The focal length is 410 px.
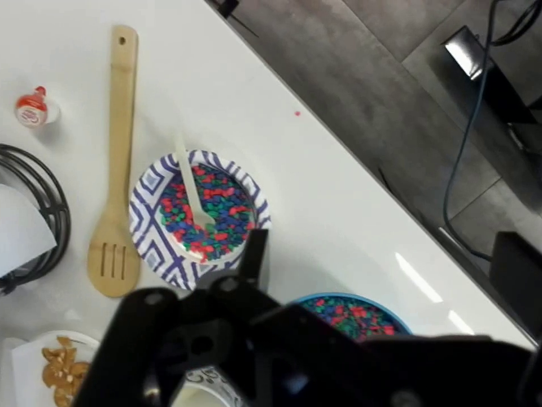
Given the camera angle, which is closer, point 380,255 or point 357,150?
point 380,255

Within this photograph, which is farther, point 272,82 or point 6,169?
point 6,169

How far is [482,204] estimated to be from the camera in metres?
1.222

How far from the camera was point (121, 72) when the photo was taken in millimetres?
447

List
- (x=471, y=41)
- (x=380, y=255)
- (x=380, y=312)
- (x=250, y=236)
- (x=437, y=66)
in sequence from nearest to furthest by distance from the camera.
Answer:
(x=250, y=236), (x=380, y=312), (x=380, y=255), (x=471, y=41), (x=437, y=66)

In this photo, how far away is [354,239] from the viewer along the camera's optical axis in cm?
44.0

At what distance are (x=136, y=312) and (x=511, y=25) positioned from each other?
1305 millimetres

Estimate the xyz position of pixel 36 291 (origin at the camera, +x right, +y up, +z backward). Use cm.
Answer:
(-28.4, -10.8, -52.9)

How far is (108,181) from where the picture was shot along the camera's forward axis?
1.572 ft

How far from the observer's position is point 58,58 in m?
0.464

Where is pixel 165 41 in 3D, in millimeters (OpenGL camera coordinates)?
(-108, 167, -438)

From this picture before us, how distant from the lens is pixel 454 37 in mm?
1043

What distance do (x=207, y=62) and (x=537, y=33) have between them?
1.056 m

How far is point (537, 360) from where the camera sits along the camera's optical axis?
76mm

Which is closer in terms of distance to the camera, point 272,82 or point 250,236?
point 250,236

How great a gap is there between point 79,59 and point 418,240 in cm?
40.8

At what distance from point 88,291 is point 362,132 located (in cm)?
93.8

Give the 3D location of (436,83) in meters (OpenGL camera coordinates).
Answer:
(0.478, 0.348, -1.169)

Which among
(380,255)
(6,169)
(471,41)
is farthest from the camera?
(471,41)

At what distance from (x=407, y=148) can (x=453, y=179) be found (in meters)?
0.169

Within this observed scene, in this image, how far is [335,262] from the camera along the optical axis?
44.8 cm

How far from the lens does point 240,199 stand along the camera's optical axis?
0.445 metres

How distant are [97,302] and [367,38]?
3.343ft
